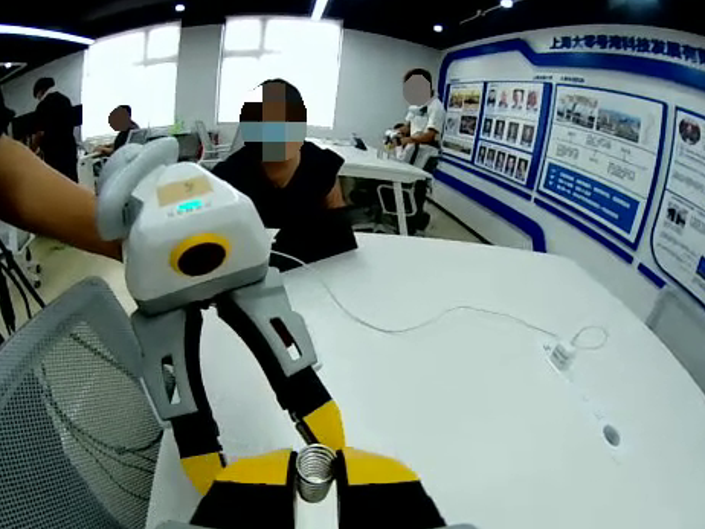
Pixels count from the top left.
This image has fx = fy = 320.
greater camera distance (the point at (362, 293), the point at (273, 365)): The point at (362, 293)
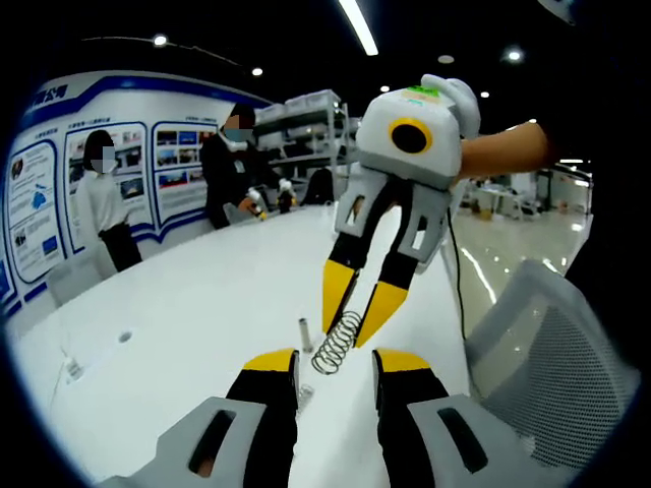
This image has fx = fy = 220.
greater camera distance (the point at (156, 293), the point at (435, 308)): The point at (156, 293)
